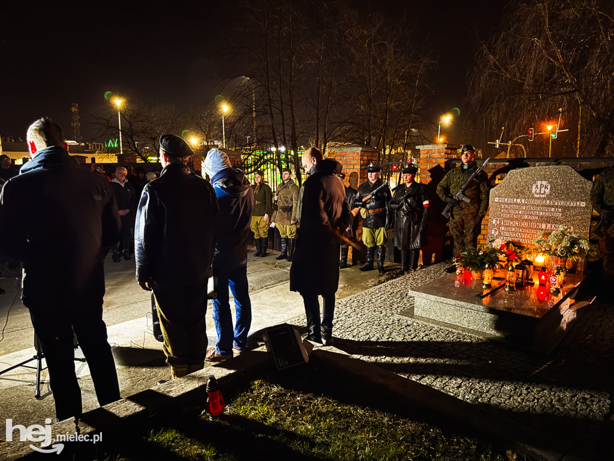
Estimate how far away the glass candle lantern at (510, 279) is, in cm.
533.2
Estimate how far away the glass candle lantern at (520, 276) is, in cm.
539.8
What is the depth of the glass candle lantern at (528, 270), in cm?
556.6
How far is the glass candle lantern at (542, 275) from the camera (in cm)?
549.6
